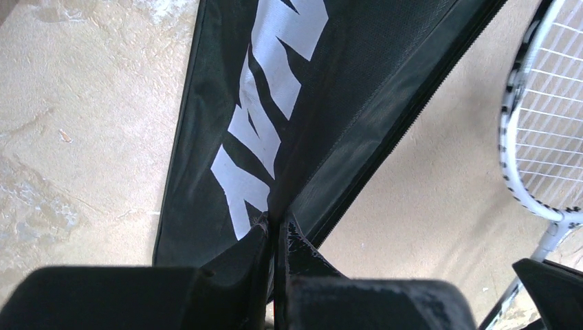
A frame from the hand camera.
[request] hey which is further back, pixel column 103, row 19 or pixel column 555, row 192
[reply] Pixel column 555, row 192 is more distant.
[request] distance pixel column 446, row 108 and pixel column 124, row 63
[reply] Somewhere around 0.208m.
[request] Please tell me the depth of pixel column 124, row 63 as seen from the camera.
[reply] The depth is 0.168m.
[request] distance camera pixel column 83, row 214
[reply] I'd say 0.207m.
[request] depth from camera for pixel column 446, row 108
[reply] 0.205m from the camera.
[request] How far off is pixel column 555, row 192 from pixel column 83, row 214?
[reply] Close to 0.377m.
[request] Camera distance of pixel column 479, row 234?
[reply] 0.262m.
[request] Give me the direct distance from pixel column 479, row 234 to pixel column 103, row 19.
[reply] The distance is about 0.320m.
